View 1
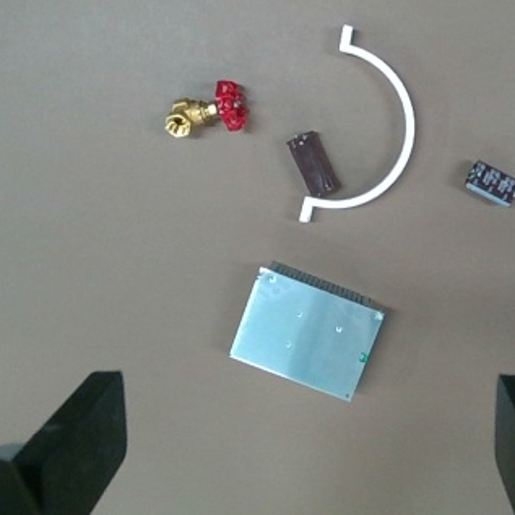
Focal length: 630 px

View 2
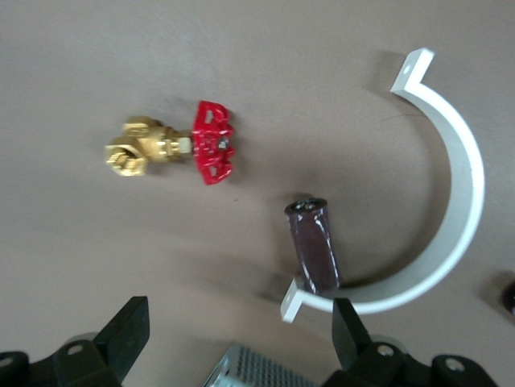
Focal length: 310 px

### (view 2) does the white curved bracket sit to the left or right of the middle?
right

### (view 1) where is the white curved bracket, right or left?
right

